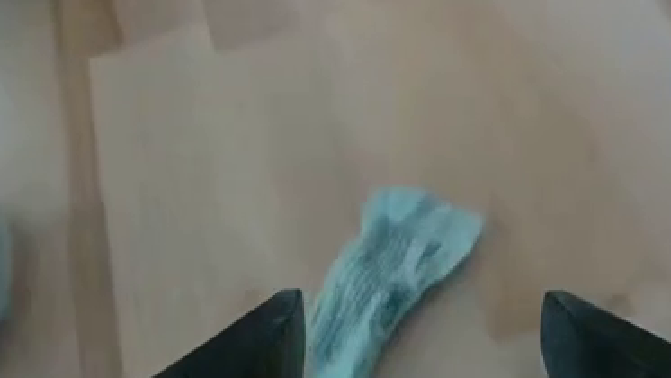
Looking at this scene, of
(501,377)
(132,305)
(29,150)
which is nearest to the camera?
(501,377)

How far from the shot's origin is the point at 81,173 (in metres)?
0.190

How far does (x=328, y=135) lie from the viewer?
0.180 metres

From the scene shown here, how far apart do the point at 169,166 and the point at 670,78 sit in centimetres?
15.3

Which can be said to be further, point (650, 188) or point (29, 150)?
point (29, 150)

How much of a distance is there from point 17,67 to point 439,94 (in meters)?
0.157

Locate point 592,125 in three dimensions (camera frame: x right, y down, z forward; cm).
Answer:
(7.4, -1.8, 16.4)

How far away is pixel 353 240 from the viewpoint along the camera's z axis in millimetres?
158

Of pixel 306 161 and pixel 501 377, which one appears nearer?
pixel 501 377

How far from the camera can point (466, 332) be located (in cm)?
13.9

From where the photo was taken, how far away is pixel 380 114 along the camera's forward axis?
0.180 m

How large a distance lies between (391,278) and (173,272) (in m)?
0.061

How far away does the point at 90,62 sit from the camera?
0.218 metres

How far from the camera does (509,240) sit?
150 millimetres

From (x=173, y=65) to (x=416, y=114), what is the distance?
0.089 m

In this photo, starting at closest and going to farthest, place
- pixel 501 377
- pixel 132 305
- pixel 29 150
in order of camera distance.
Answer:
pixel 501 377 → pixel 132 305 → pixel 29 150

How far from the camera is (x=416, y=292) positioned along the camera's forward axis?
0.471ft

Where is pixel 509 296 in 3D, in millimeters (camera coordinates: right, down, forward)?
(44, 27, 142)

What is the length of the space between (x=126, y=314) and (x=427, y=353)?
82 millimetres

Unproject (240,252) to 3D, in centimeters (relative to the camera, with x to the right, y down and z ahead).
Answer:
(-2.6, 1.8, 16.4)

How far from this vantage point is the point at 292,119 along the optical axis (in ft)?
0.609

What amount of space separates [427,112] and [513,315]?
0.224 feet

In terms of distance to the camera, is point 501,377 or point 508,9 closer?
point 501,377
